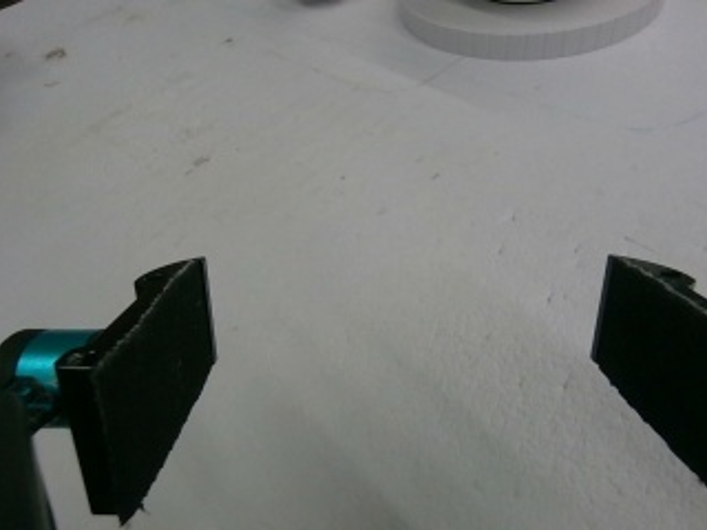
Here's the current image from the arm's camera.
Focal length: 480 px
(1) Find the distance between the spot at pixel (x=454, y=358) and the camera. Report lengths in meters.
Solution: In this image, the depth of the spot at pixel (x=454, y=358) is roughly 0.162 meters.
(2) How far is the spot at pixel (x=3, y=54) from me, looking through this camera? Report lengths in meters.
Solution: By my estimate, the spot at pixel (x=3, y=54) is 0.411 meters from the camera.
(3) Camera-to-spot at pixel (x=54, y=204) range? Report lengths in meters.
Solution: The spot at pixel (x=54, y=204) appears at a camera distance of 0.251 meters.
(4) Need the closer of the spot at pixel (x=582, y=303) and the spot at pixel (x=403, y=175) to the camera.
Solution: The nearer to the camera, of the spot at pixel (x=582, y=303) and the spot at pixel (x=403, y=175), is the spot at pixel (x=582, y=303).
(5) What's the length of the vector from the spot at pixel (x=454, y=358) to the spot at pixel (x=582, y=303)? Report lengths in meters.
Solution: Straight-line distance, the spot at pixel (x=454, y=358) to the spot at pixel (x=582, y=303): 0.050 meters.
(6) How far away does the spot at pixel (x=418, y=389) sit from the point where this was shot? Report lengths in meters.
Solution: The camera sees the spot at pixel (x=418, y=389) at a depth of 0.157 meters.
(7) How far does the spot at pixel (x=484, y=173) lie from the point of view of this shot? Report lengths in meters.
Solution: The spot at pixel (x=484, y=173) lies at roughly 0.220 meters from the camera.
(8) Between the spot at pixel (x=3, y=54) and the spot at pixel (x=484, y=173), how far is it? Report lengths in meters.
Solution: The 3D distance between the spot at pixel (x=484, y=173) and the spot at pixel (x=3, y=54) comes to 0.434 meters.
